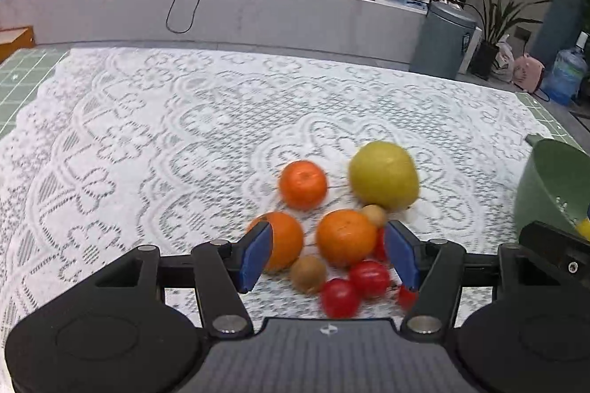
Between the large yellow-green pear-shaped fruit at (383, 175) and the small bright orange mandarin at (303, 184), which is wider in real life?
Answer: The large yellow-green pear-shaped fruit
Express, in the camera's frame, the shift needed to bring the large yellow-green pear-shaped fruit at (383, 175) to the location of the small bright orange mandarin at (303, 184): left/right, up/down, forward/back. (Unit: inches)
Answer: Left: 2.7 inches; down: 0.3 inches; back: 0.2 inches
